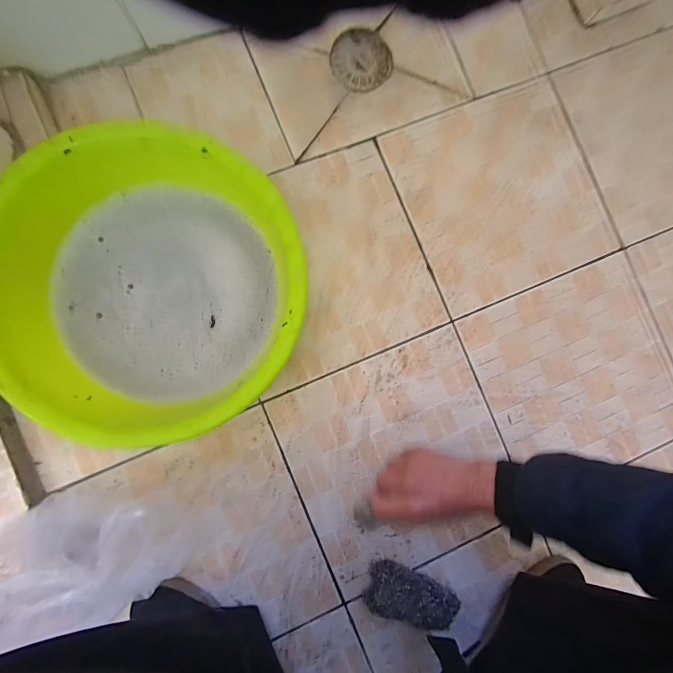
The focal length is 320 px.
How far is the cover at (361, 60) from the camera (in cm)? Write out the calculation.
Edge pixels: (361, 27), (361, 93)
Actual span: about 10.4 cm
Apparent span = 93 - 27 = 66 px
Depth = focal length * actual span / apparent span = 320 * 10.4 / 66 = 50.4 cm
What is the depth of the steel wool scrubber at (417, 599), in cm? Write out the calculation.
Edge pixels: (367, 571), (460, 609)
Actual span: about 13.4 cm
Apparent span = sqrt((460 - 367)^2 + (609 - 571)^2) = 100 px
Depth = focal length * actual span / apparent span = 320 * 13.4 / 100 = 42.9 cm
